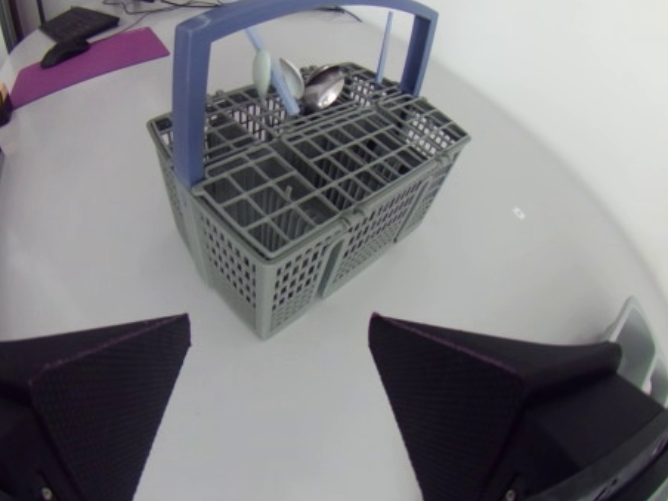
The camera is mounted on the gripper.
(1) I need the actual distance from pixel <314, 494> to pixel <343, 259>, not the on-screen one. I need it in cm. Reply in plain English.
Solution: Around 17.2 cm.
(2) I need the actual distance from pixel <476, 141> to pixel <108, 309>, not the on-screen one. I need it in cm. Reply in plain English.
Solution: Around 55.2 cm.
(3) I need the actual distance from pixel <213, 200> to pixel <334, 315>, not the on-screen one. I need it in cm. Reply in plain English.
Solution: Around 15.0 cm.
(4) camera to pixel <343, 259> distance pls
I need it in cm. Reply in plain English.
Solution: About 23.7 cm.
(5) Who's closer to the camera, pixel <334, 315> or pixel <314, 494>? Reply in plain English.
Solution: That would be pixel <314, 494>.
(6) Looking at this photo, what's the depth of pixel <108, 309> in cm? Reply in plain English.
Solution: Approximately 23.1 cm.
